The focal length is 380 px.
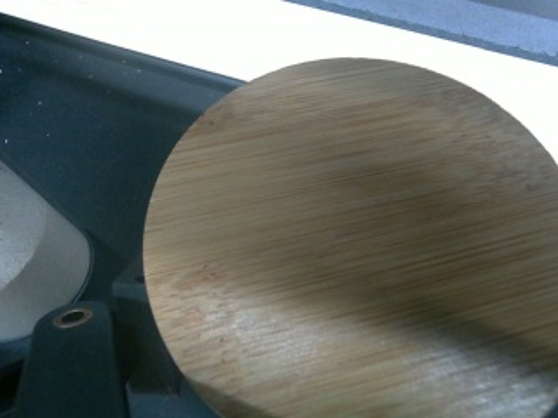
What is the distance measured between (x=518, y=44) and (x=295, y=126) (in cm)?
134.1

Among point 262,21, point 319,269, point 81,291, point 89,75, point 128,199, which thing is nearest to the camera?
point 319,269

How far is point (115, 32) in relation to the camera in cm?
27.8

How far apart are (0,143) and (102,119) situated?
2.06 inches

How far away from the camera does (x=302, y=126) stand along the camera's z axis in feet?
0.20

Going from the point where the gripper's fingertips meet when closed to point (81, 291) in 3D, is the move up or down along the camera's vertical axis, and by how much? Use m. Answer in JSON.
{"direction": "down", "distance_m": 0.029}

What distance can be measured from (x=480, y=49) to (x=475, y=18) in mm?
1127

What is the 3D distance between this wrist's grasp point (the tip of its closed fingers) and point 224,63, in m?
0.19

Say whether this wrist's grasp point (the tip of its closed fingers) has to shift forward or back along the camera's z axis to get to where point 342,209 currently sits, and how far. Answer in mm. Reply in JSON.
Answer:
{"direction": "back", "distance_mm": 56}

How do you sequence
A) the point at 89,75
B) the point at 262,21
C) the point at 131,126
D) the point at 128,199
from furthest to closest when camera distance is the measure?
the point at 262,21
the point at 89,75
the point at 131,126
the point at 128,199

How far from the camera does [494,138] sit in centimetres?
5.9

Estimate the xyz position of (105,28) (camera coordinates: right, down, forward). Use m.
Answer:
(-0.124, -0.130, 0.280)

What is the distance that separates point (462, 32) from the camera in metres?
1.12

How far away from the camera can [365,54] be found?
257 millimetres

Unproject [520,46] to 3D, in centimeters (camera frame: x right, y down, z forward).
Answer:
(72.6, -49.1, 108.2)

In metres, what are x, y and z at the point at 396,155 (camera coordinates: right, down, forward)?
(0.018, -0.008, 0.058)

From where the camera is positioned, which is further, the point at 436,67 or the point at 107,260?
the point at 436,67

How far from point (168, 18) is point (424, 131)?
0.28 m

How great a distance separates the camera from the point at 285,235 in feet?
0.18

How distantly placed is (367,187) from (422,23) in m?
1.31

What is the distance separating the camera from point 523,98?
0.23 m

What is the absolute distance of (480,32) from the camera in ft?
3.67

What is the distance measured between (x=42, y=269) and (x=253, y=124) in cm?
12.0

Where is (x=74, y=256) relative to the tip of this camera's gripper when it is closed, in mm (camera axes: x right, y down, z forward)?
(-101, 13, 49)

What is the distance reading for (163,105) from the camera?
221mm

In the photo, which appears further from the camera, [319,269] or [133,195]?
[133,195]
